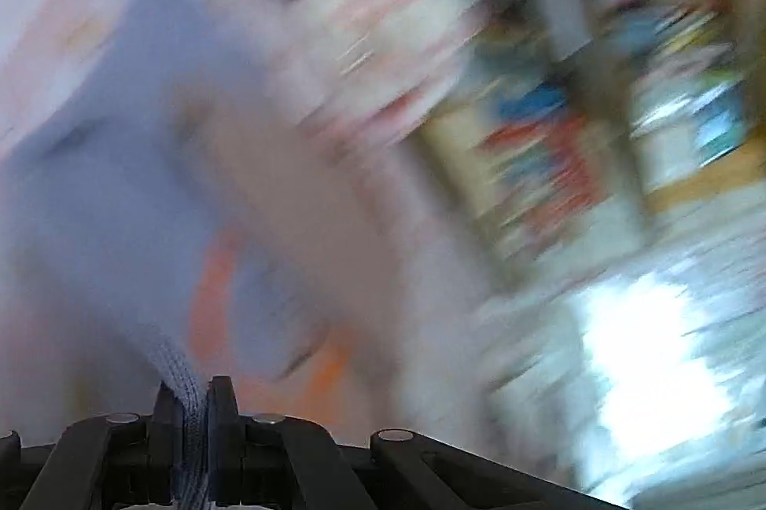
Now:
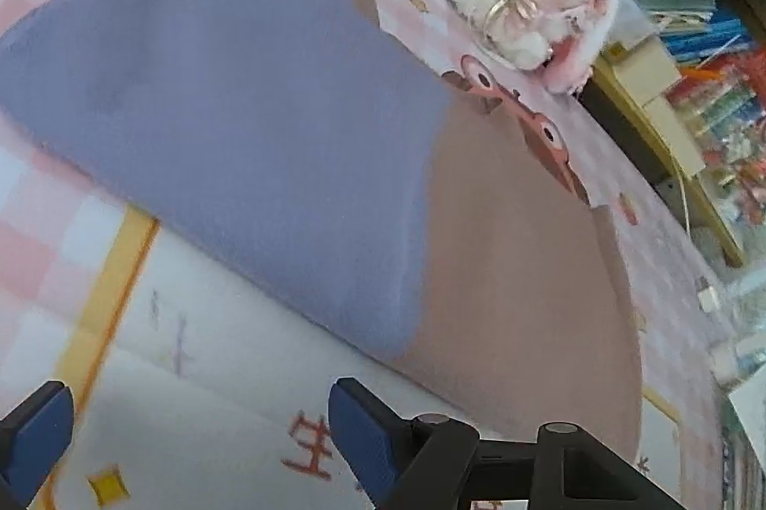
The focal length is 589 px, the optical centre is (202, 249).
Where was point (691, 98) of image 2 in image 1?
[495, 150]
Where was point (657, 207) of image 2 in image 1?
[447, 236]
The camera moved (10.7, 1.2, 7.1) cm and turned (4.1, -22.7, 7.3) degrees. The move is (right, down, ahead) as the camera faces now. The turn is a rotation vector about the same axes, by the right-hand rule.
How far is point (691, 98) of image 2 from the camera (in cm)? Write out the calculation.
Match in image 1: (495, 150)
Lens distortion: too large to triangulate
Depth by eye: about 51.7 cm
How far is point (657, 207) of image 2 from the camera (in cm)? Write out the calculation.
Match in image 1: (447, 236)
Lens distortion: too large to triangulate
Depth by eye: about 54.1 cm
